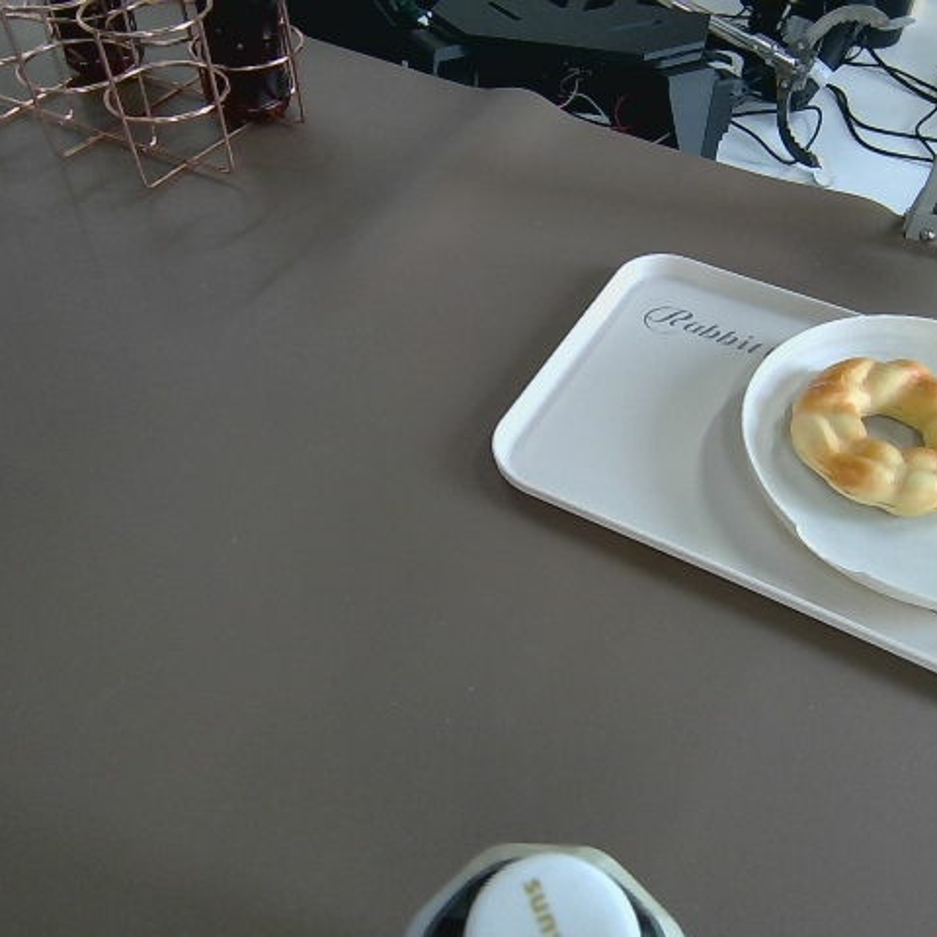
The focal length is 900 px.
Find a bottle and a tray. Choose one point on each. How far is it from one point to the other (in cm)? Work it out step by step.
Bottle: at (248, 34), depth ≈ 67.4 cm
Tray: at (621, 434), depth ≈ 50.5 cm
Offset across the image ≈ 40.0 cm
Depth offset = 67.4 - 50.5 = 16.9 cm
Straight-line distance = √(offset across the image² + depth offset²) = √(40.0² + 16.9²) = 43.4 cm
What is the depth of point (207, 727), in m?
0.39
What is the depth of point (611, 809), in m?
0.37
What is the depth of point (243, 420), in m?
0.51
